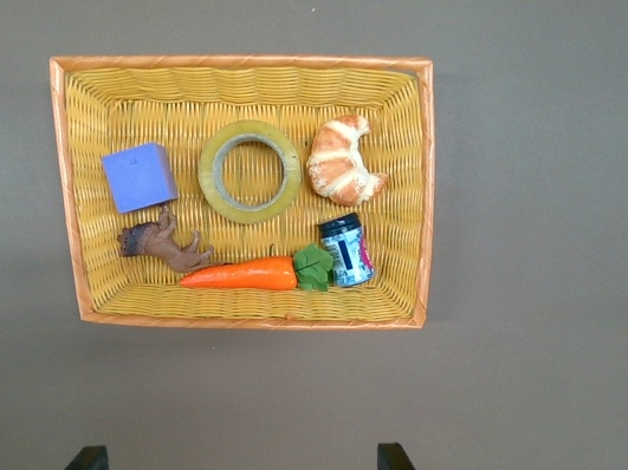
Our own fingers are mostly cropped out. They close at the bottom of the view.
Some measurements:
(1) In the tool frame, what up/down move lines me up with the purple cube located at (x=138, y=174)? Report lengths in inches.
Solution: up by 5.5
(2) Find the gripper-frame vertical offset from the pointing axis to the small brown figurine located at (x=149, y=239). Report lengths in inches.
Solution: up by 2.8
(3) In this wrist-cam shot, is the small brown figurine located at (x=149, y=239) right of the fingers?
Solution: No
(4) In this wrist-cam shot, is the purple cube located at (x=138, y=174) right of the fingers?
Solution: No
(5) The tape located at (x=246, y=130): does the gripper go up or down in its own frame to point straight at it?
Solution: up
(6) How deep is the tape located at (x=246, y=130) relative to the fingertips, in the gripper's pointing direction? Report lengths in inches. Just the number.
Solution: 14.1
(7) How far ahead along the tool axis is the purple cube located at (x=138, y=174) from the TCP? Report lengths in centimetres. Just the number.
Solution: 33.5
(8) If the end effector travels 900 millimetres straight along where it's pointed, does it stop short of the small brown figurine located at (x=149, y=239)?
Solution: No
